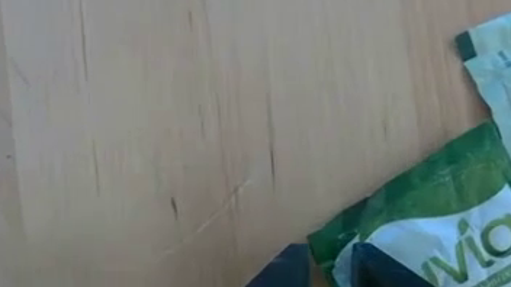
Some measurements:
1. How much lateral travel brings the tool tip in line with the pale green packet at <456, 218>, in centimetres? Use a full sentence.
To be in line with the pale green packet at <456, 218>, the fingertips should slide 3.1 centimetres to the right.
